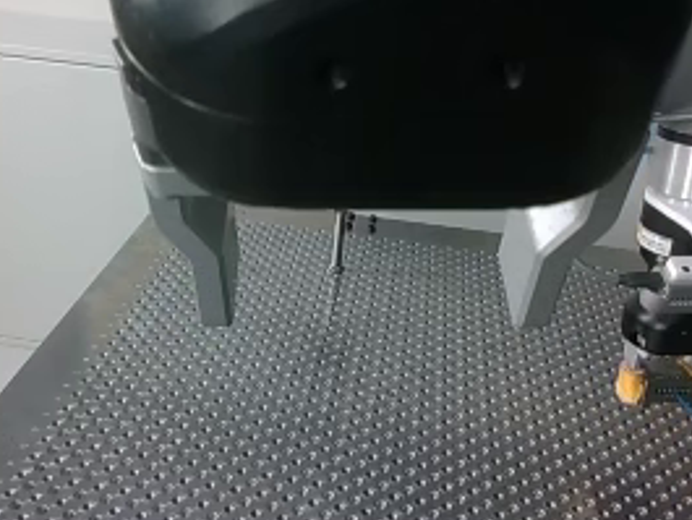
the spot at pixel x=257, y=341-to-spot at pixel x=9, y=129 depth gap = 87.4 cm
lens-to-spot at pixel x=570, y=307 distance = 89.4 cm
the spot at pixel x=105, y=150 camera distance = 163.6 cm
